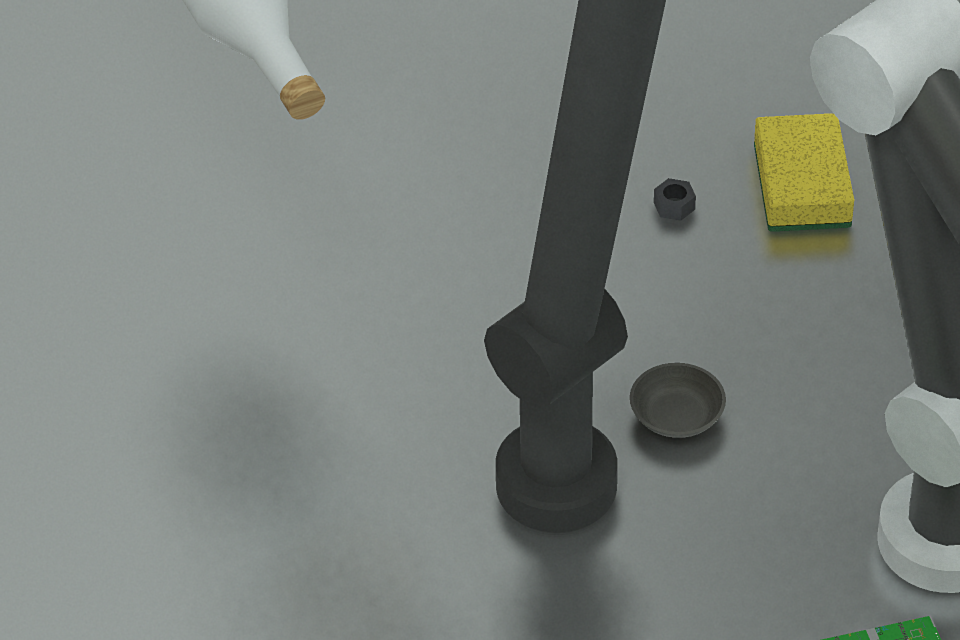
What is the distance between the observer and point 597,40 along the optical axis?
1936 mm

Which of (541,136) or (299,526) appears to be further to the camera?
(541,136)

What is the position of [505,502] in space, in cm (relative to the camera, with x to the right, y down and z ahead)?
(2.0, 14.4, 234.5)

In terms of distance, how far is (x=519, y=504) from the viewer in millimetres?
2328

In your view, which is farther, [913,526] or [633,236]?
[633,236]

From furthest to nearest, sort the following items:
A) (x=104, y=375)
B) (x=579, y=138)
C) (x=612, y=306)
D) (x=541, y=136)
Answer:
(x=541, y=136) > (x=104, y=375) > (x=612, y=306) > (x=579, y=138)

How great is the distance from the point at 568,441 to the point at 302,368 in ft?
0.930

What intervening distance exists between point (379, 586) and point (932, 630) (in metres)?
0.425

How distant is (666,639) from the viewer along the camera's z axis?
2269 millimetres

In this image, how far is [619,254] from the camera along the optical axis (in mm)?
2548

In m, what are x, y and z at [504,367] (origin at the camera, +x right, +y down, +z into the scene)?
(0.018, 0.036, 2.243)

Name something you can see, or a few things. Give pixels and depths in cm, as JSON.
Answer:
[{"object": "nut", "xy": [678, 192], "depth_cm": 258.7}, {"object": "sponge", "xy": [803, 172], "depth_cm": 256.4}]

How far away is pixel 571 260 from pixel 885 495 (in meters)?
0.368

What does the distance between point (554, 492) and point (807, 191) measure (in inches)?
15.72

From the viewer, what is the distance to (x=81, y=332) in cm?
250.0

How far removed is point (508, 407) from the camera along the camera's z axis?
2.432 metres

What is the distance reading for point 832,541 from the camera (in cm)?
233.0

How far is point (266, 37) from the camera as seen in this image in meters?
2.266
